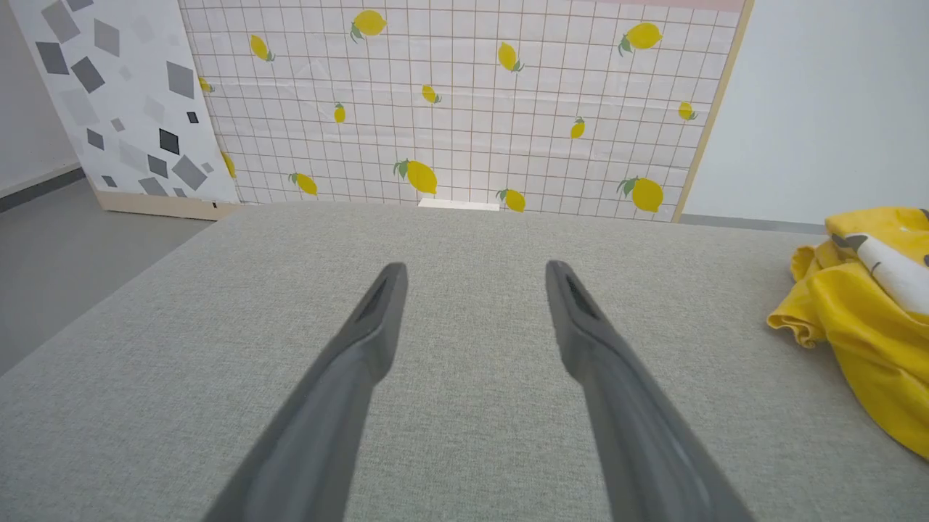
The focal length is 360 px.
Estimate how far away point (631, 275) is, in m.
0.315
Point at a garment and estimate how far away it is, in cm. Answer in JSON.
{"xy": [856, 301], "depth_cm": 20.2}
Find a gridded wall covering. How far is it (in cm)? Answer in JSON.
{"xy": [520, 104], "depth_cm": 82.2}
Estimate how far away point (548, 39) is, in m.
0.748
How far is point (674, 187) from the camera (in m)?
0.878
